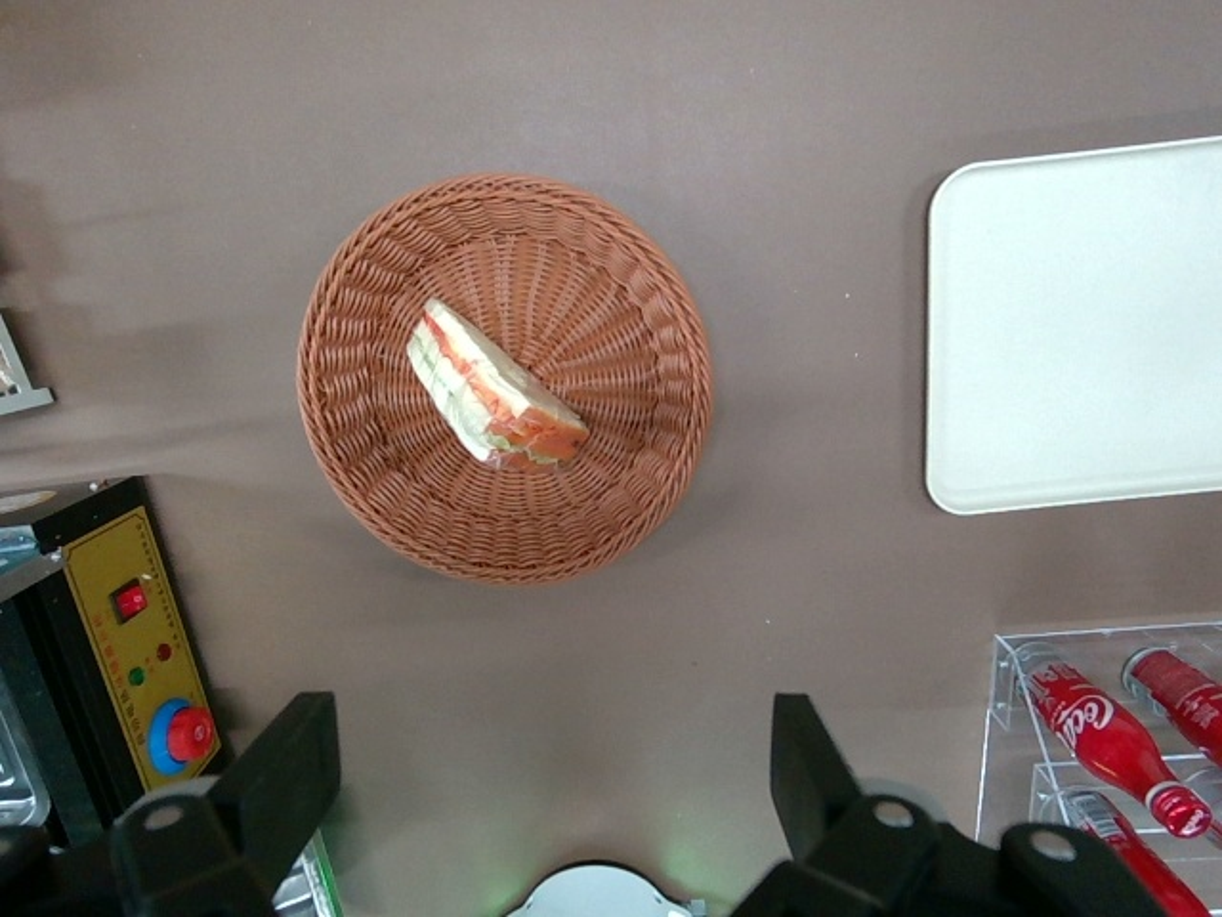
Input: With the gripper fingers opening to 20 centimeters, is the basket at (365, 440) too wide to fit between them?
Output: Yep
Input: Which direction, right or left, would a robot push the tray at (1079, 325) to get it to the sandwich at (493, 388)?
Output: left
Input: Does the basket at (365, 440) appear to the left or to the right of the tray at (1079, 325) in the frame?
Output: left
